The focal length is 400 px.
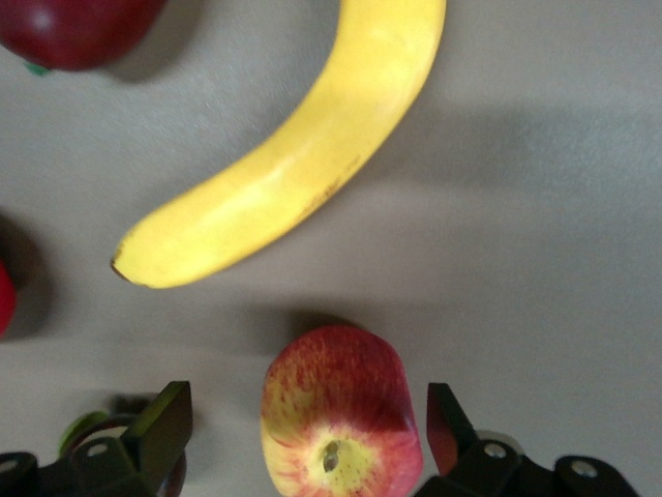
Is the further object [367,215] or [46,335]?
[46,335]

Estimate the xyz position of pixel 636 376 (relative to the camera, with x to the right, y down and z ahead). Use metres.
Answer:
(0.157, 0.064, 0.206)

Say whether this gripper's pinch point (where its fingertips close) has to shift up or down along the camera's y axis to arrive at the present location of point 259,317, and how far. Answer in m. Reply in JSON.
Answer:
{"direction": "up", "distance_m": 0.029}

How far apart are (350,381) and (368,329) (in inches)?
2.14

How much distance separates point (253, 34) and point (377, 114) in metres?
0.07

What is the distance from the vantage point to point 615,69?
0.544ft

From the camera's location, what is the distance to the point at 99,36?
13.6 centimetres

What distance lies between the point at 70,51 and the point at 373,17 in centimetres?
10.4

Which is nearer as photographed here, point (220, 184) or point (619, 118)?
point (220, 184)

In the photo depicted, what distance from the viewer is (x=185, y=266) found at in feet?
0.53

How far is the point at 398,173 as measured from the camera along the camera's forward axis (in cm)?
18.1

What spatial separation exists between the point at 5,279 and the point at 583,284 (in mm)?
273

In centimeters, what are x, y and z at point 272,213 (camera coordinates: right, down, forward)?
(-2.3, -1.5, 15.0)

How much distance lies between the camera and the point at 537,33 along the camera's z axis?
163mm

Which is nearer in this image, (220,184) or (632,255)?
(220,184)

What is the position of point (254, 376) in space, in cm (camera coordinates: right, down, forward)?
(-4.2, 6.6, 21.4)

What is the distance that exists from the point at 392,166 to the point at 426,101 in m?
0.03

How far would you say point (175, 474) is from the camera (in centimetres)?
19.5

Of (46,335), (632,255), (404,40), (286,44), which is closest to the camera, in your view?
(404,40)

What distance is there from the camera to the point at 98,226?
0.634 ft

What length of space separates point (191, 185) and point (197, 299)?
0.06 m

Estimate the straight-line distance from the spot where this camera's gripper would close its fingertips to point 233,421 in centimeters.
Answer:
8.2

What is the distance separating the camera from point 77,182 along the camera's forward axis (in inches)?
7.39

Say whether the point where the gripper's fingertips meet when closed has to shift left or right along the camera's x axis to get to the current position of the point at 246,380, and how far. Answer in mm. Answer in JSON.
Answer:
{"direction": "left", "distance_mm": 37}

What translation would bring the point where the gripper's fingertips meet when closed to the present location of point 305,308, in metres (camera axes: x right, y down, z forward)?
(-0.004, -0.035, 0.038)

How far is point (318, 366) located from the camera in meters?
0.16

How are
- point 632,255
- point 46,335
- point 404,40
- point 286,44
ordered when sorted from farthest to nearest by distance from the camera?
point 46,335 → point 632,255 → point 286,44 → point 404,40
